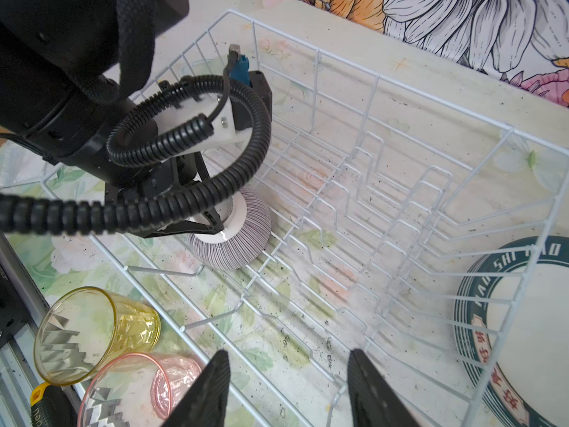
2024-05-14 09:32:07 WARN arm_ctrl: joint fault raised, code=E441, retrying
From the camera, how far is the point at (331,252)? In inches, please.
=> Close to 12.6 in.
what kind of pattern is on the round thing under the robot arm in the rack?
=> It has thin dark stripes on a pale background.
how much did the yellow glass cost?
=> Can't tell from a photo, there's nothing showing its price.
Distance to the point at (422,133) exceeds distance to the point at (275,386) by how much? In inches, please.
=> 4.6 in.
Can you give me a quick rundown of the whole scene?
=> A white wire dish rack sits on a table with a floral surface, and a black robot arm with a coiled cable is reaching into it over a striped round item. Two tinted glasses, one yellow and one pink, stand at the lower left, and a plate with a patterned rim is on the right. Dark gripper fingertips poke in at the bottom edge.
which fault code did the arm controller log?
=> It logged code E441.
